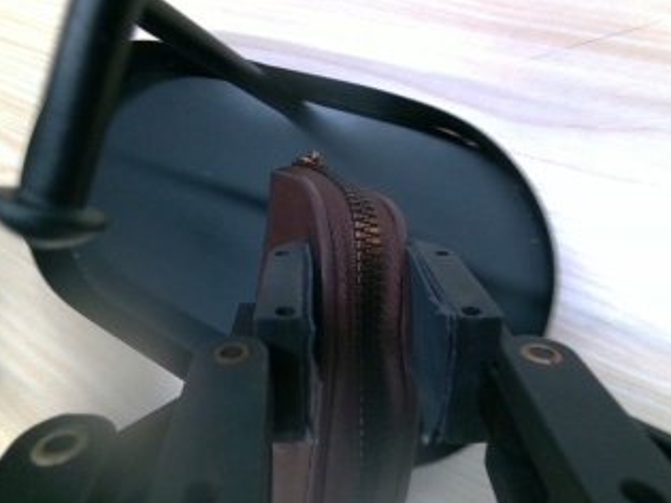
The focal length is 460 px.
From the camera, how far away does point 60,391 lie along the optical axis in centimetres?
28.1

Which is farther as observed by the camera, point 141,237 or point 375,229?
point 141,237

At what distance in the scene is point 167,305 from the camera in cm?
25.5

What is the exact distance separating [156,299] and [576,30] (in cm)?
24.0

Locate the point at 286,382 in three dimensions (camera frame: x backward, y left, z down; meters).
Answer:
(-0.079, 0.008, 0.022)

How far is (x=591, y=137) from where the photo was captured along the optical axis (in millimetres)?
185

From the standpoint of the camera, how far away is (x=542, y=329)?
184mm

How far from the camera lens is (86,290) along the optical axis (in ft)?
0.89

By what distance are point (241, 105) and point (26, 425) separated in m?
0.25

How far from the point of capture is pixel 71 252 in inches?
11.19

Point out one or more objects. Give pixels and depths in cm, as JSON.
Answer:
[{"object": "dark brown pouch", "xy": [350, 316], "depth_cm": 10.8}]

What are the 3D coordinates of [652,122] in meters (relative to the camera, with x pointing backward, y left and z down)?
(-0.178, -0.119, -0.049)

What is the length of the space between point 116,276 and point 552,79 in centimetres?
24.9

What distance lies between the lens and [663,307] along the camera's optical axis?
0.17 metres

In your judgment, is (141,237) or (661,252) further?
(141,237)

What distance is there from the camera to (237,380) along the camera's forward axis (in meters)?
0.07

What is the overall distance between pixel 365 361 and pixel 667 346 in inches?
5.13

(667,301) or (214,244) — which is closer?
(667,301)
